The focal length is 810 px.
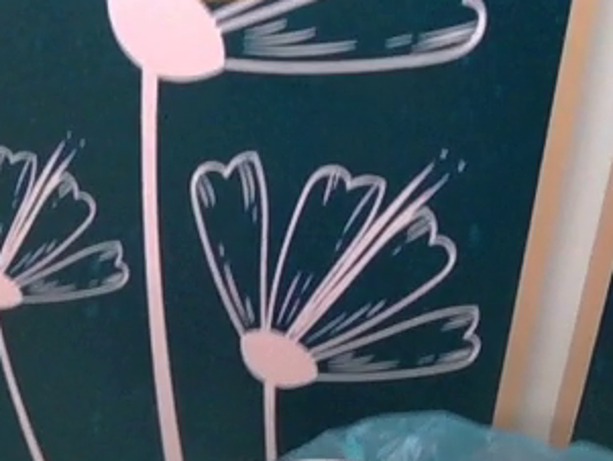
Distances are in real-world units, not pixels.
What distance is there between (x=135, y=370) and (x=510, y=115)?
22.6cm

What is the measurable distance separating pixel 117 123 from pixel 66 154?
2.9cm

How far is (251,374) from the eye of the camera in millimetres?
416

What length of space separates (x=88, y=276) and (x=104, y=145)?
0.068 m

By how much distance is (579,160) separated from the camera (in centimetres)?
36.5

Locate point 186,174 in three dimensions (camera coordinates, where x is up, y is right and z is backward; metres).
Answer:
(0.026, -0.056, -0.376)

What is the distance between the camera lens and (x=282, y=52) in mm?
353

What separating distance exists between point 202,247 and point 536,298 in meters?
0.164

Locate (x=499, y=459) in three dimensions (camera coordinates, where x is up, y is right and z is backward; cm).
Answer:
(-7.1, 6.0, -24.5)

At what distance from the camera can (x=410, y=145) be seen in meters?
0.366

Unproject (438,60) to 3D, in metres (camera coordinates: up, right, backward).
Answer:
(0.072, 0.056, -0.351)

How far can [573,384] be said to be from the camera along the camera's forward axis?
409 millimetres

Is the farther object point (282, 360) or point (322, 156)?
point (282, 360)

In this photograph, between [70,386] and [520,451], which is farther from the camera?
[70,386]

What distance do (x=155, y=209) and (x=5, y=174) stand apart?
73 mm

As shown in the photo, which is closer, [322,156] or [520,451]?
[520,451]

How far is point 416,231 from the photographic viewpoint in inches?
15.01

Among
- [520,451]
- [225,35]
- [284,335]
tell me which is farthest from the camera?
[284,335]

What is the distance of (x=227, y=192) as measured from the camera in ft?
1.243

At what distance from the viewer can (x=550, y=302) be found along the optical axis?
1.285 feet

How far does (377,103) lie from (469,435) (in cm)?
16.4

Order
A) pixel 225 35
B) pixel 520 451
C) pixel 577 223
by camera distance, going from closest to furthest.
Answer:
pixel 520 451 < pixel 225 35 < pixel 577 223

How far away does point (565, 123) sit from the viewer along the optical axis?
1.177 feet
